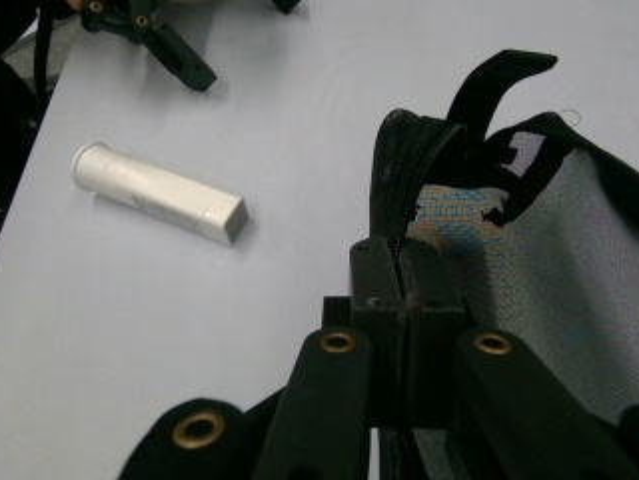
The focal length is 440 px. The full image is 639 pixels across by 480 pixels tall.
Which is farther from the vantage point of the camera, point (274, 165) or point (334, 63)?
point (334, 63)

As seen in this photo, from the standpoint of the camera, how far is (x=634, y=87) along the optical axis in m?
0.26

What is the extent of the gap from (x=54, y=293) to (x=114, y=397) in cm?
6.4

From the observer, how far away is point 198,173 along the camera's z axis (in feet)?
0.81

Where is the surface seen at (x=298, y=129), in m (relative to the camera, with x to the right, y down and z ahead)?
(-0.012, -0.066, 0.258)

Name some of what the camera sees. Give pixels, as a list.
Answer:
- black mesh pouch [584, 261]

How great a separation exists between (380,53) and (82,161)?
0.19m

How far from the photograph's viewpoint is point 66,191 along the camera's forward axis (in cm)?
24.8

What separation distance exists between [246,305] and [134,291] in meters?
0.06

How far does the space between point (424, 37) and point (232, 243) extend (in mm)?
196

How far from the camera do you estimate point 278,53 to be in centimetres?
29.6

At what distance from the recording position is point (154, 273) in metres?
0.22

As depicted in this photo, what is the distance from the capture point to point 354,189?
0.23 metres

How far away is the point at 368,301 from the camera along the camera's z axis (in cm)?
7.9

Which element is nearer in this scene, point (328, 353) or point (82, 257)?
point (328, 353)

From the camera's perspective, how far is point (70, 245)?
0.750 feet

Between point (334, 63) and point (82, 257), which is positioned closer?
point (82, 257)

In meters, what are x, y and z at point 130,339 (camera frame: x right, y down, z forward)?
(-0.084, 0.044, 0.200)
